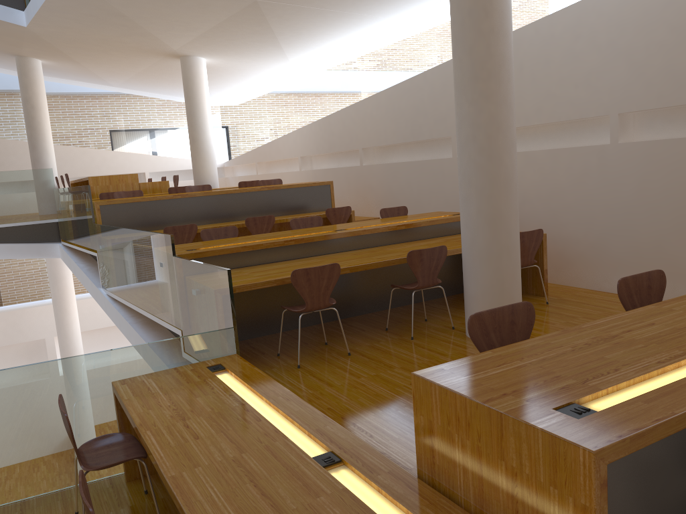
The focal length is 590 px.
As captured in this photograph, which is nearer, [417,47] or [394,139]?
[417,47]

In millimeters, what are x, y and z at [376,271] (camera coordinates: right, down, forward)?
(315, 134, 5532)

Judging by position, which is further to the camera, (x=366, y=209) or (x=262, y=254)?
(x=366, y=209)

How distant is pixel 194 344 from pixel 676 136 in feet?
14.1

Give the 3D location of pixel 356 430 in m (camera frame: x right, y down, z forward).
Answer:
(0.07, 0.90, 3.08)

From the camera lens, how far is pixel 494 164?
419 centimetres

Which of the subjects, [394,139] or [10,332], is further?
[10,332]

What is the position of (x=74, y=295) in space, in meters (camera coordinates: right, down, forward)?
(-5.33, 0.76, 11.77)

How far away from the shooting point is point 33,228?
30.1ft

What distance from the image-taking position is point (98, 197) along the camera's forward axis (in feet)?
31.2

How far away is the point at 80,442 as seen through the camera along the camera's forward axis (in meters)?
3.46

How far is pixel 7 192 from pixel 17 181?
0.22 meters

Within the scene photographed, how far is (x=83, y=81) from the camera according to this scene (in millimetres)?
13297

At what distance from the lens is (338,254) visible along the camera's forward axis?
17.2ft

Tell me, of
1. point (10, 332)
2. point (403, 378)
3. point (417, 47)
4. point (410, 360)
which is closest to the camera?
point (403, 378)

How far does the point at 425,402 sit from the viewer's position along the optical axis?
2.05 m

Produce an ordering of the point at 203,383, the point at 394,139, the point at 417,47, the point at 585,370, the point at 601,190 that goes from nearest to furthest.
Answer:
the point at 585,370 → the point at 203,383 → the point at 601,190 → the point at 417,47 → the point at 394,139

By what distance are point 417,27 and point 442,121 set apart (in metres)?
1.38

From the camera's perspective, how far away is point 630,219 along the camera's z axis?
531cm

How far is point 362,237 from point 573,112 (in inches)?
93.0

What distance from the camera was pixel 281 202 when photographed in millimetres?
8110

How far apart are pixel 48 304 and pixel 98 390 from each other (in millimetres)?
11075

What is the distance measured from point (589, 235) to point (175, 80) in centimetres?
944
